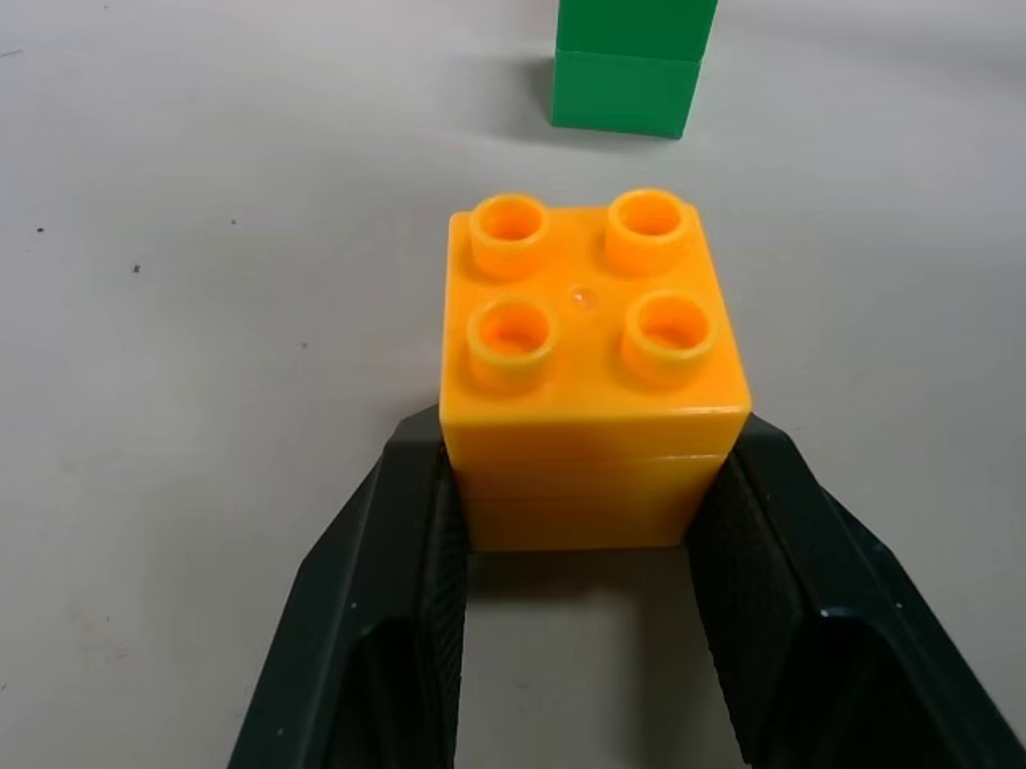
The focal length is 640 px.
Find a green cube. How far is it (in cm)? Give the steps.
Position in the image: (603, 92)
Opposite edges: (553, 88), (690, 100)
Span in the image = sqrt((690 - 553)^2 + (100 - 88)^2) = 138 px
Physical span: about 2.9 cm
Distance from the camera = focal length * physical span / span in the image = 640 * 2.9 / 138 = 13.4 cm
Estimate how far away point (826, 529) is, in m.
0.06
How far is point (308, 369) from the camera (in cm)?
10.3
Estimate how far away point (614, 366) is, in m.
0.07
